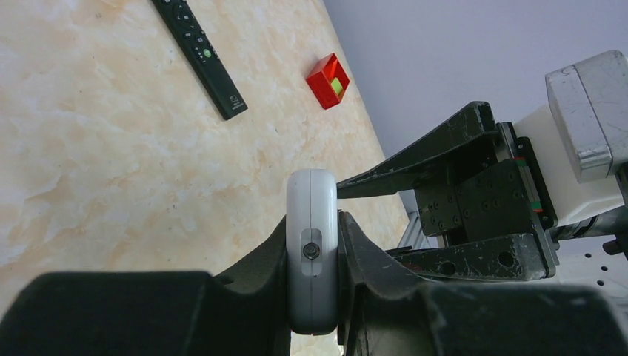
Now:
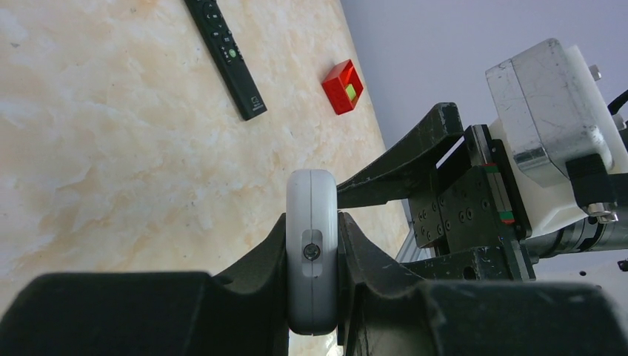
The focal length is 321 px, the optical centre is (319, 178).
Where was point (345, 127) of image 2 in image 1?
[333, 122]
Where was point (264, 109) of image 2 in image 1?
[245, 107]
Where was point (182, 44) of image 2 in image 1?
[154, 48]
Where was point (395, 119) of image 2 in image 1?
[383, 110]
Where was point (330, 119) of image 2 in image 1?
[317, 113]
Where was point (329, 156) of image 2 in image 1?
[318, 151]
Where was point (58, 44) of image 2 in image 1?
[18, 54]
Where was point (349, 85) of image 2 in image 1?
[335, 79]
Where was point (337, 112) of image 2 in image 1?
[324, 106]
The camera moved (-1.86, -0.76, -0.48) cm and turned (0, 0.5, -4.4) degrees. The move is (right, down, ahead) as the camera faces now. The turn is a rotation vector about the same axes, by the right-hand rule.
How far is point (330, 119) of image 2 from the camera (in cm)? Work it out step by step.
In image 1: (317, 113)
Lens distortion: small
Without the rotation = (317, 113) rotated by (0, -0.5, 4.4) degrees = (319, 113)
Shift in x = 319 - 330 = -11 px
Pixels from centre = 319 - 319 = 0 px
Depth = (focal length * move right - pixels from centre * move ahead) / shift = (321 * (-1.86) - 0 * (-0.48)) / (-11) = (-597.06 - 0) / (-11) = -597.06 / (-11) = 54.3 cm
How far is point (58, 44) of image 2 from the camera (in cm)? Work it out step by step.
In image 1: (18, 54)
Lens distortion: small
Without the rotation = (18, 54) rotated by (0, -0.5, 4.4) degrees = (23, 30)
Shift in x = 23 - 58 = -35 px
Pixels from centre = 23 - 319 = -296 px
Depth = (focal length * move right - pixels from centre * move ahead) / shift = (321 * (-1.86) - (-296) * (-0.48)) / (-35) = (-597.06 - 142.08) / (-35) = -739.14 / (-35) = 21.1 cm
